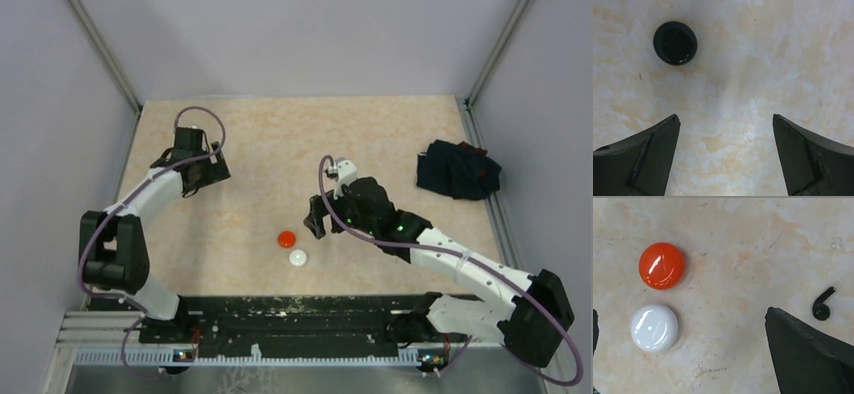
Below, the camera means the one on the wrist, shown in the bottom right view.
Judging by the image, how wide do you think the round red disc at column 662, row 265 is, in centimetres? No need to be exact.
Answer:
It measures about 5 cm.
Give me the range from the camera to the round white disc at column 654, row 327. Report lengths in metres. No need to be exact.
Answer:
I'd estimate 0.30 m.
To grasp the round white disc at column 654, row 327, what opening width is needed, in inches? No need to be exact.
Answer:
That'd be about 2 in.
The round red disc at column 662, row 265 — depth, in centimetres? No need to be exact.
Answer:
It's roughly 30 cm from the lens.
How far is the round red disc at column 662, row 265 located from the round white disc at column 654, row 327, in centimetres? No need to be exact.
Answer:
About 6 cm.
